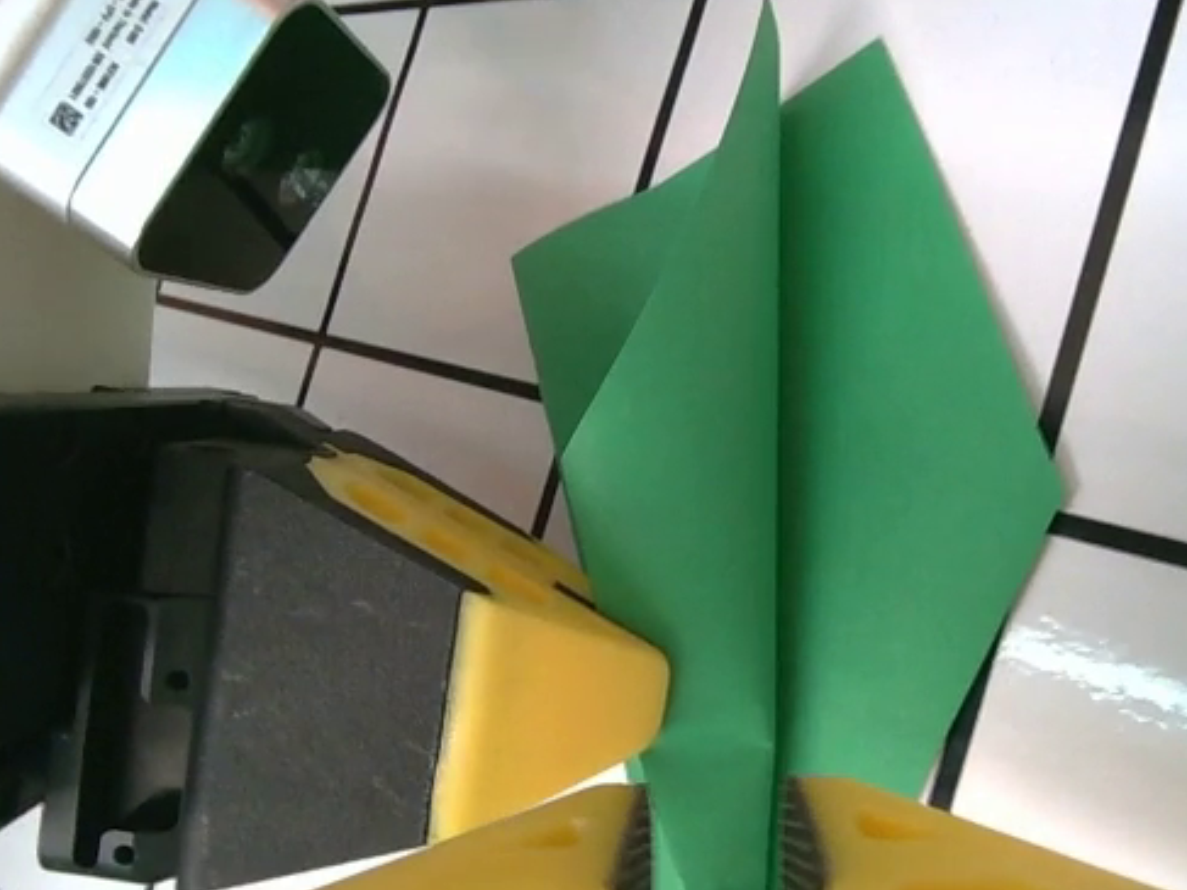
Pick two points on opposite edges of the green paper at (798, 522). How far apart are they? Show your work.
True size ≈ 7.5 cm
Endpoints: (587, 568), (1052, 467)
Size in the image = √((1052 − 587)² + (568 − 467)²) = 476 px
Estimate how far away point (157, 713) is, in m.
0.13
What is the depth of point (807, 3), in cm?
19.7
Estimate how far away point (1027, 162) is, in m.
0.17
